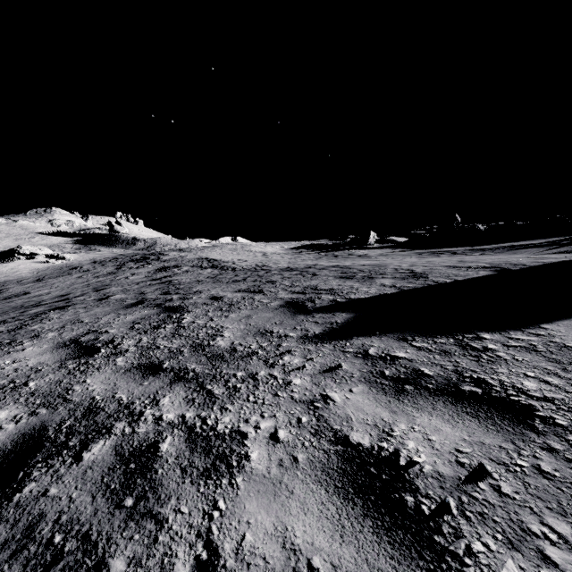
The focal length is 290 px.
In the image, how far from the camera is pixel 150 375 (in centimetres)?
265

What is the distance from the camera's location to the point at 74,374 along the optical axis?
111 inches

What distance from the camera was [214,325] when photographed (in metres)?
4.25

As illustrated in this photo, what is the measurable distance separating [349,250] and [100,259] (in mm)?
28451

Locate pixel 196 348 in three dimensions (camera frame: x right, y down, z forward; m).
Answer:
(-1.04, 0.72, 3.33)

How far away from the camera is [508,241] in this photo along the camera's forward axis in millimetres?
31547

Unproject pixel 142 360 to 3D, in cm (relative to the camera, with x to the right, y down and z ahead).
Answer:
(-153, 80, 306)

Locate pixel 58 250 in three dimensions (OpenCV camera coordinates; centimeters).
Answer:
(-3815, -592, 4797)

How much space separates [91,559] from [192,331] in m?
3.08

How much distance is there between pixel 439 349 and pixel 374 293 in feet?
10.2

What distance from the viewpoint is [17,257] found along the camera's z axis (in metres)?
24.4

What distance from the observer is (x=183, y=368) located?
2762mm

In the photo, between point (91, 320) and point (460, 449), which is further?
point (91, 320)

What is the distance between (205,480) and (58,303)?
378 inches

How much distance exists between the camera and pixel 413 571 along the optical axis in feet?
3.11

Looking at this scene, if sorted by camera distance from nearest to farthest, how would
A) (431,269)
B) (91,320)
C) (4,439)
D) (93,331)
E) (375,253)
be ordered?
(4,439), (93,331), (91,320), (431,269), (375,253)

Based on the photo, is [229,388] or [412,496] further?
[229,388]

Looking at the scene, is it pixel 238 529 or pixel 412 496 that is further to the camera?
pixel 412 496

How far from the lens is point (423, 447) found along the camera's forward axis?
1.50 metres

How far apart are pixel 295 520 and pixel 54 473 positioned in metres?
1.31

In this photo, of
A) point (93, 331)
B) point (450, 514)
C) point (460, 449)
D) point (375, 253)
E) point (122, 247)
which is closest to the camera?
point (450, 514)

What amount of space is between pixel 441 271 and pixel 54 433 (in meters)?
9.13

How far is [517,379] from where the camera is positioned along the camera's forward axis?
6.86ft
